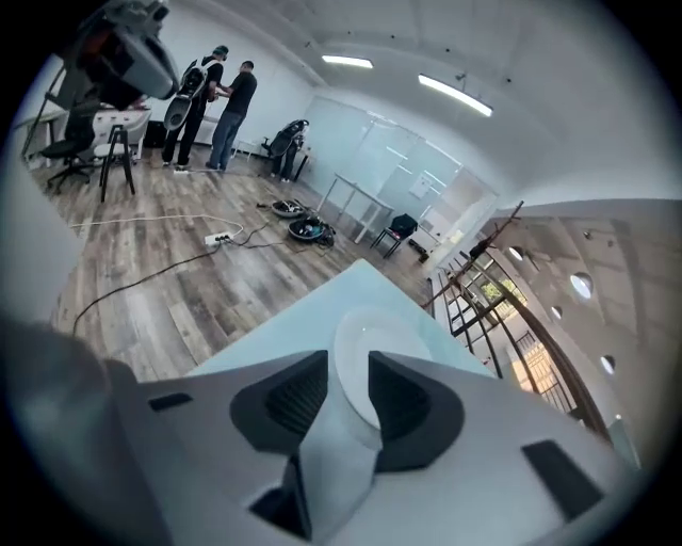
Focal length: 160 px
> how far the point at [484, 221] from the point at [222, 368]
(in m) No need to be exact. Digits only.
3.9
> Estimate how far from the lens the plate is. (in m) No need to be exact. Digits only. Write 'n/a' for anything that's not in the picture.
0.2
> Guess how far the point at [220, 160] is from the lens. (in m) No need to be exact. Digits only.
1.9
